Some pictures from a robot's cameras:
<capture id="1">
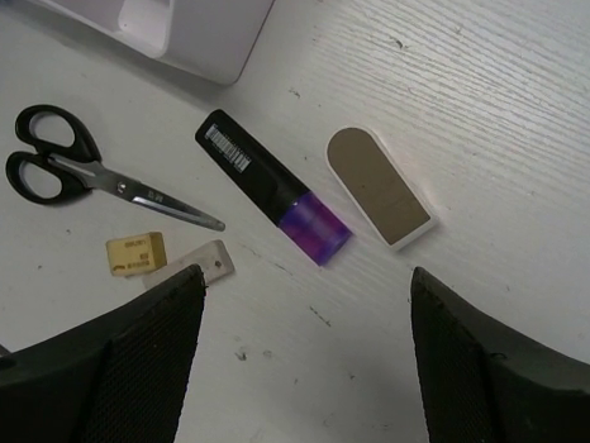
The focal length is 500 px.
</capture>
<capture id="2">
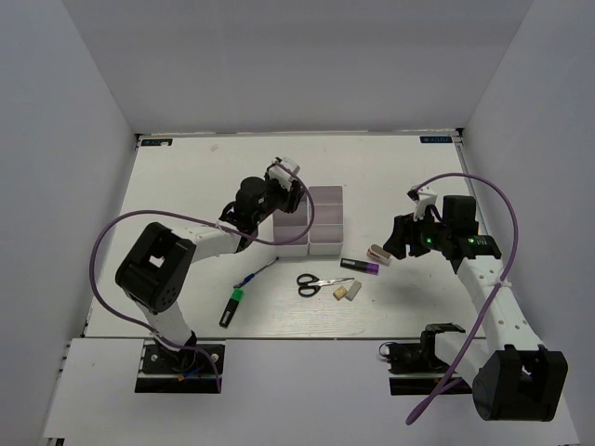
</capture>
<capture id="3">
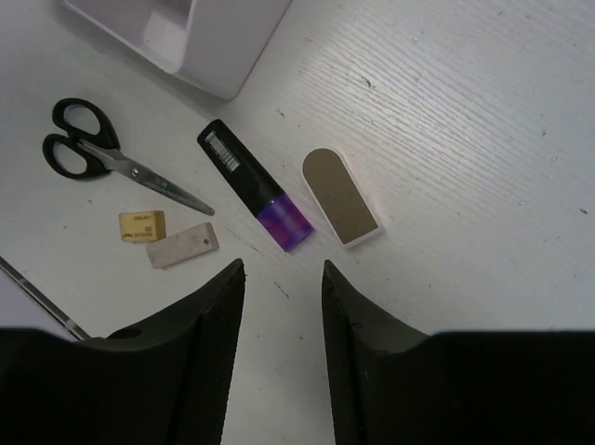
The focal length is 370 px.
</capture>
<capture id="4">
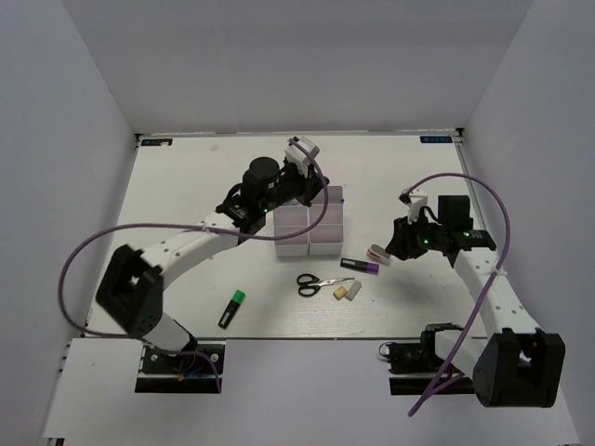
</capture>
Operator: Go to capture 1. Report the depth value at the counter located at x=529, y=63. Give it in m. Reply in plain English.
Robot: Estimated at 0.236 metres.
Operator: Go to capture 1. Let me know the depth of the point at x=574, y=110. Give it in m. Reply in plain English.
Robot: Roughly 0.231 metres from the viewpoint.
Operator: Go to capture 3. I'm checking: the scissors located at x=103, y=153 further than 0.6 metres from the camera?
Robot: no
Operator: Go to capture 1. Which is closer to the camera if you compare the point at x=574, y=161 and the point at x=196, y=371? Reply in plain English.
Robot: Closer: the point at x=574, y=161
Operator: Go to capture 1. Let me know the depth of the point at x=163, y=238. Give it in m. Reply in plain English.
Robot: Estimated at 0.311 metres.
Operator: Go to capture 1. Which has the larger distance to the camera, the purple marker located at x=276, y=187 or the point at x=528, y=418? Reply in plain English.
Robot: The purple marker located at x=276, y=187.
